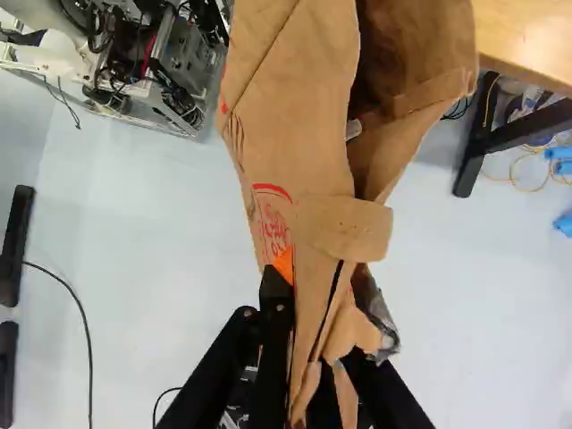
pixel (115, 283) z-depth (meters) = 0.991
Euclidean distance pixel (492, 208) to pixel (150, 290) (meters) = 1.650
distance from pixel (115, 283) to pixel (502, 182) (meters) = 1.882
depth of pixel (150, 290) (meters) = 0.992
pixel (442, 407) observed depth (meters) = 1.001
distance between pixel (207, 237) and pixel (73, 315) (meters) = 0.769
